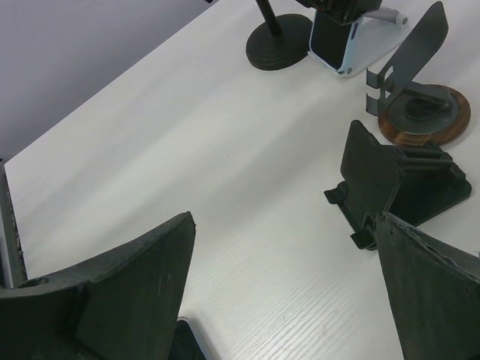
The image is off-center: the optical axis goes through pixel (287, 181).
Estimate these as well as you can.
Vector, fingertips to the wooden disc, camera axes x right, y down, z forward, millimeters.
[179, -78, 191]
